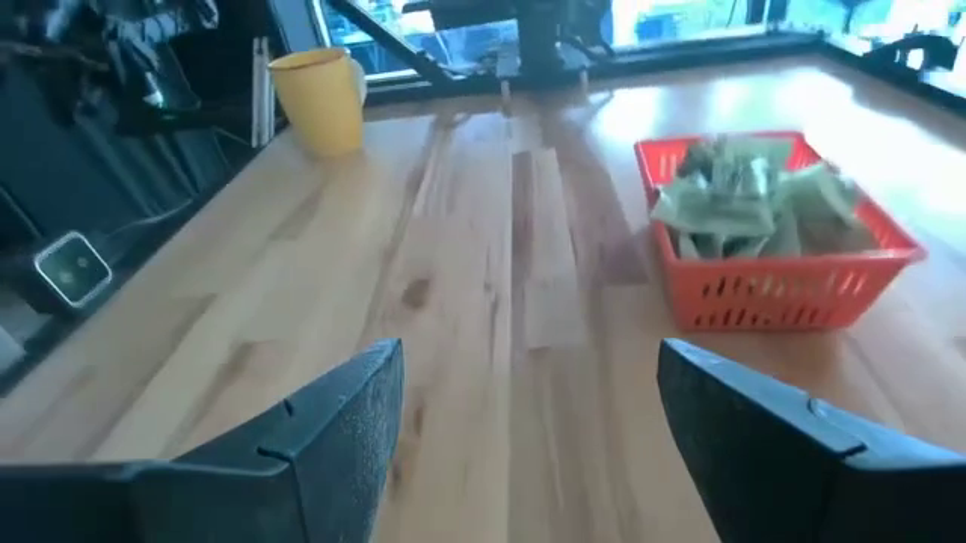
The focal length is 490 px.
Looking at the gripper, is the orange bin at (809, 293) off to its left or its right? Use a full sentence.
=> To center on the orange bin, the arm must translate right.
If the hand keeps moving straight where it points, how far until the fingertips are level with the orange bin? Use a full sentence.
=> Along the tool axis, the orange bin sits beyond the tool tip by 12.4 centimetres.
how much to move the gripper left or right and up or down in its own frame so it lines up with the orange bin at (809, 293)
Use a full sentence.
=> The sideways and vertical offset from the gripper's axis to the orange bin at (809, 293) is 14.5 centimetres to the right and 3.7 centimetres down.
